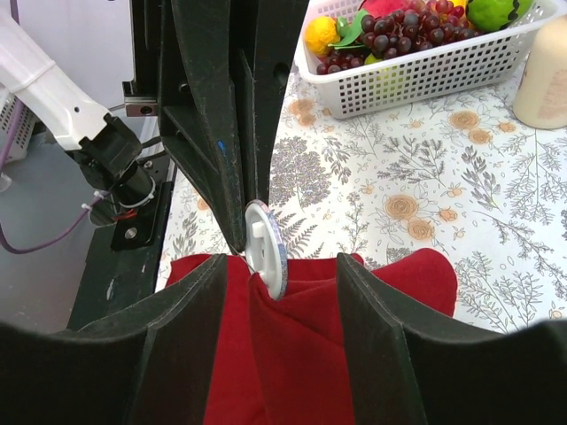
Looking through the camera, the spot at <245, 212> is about 15.6 centimeters away.
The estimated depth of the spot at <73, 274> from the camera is 52.1 centimeters.
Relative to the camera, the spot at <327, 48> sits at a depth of 55.7 centimeters.
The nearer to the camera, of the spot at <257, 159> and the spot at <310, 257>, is the spot at <257, 159>.
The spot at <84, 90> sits 75.8 centimeters from the camera.
